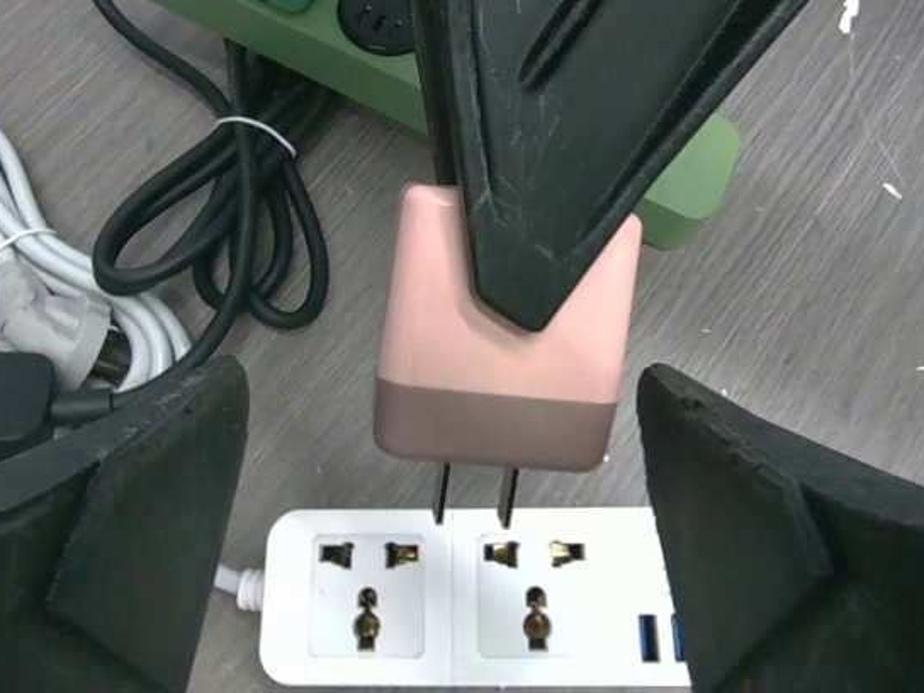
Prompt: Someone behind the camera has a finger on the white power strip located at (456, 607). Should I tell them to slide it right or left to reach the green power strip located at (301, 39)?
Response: Left

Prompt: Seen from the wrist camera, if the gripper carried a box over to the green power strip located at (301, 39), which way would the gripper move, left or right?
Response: Left

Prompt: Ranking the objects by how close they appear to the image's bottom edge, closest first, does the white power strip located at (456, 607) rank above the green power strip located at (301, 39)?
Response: Yes

